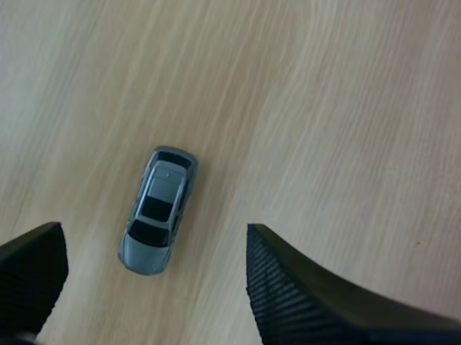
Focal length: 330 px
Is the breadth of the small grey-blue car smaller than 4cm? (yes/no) Yes.
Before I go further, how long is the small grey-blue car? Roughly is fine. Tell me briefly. 7cm end to end.
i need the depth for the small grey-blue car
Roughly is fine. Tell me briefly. Looks like 16cm.
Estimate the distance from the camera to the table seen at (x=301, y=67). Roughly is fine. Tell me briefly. 19cm, roughly.
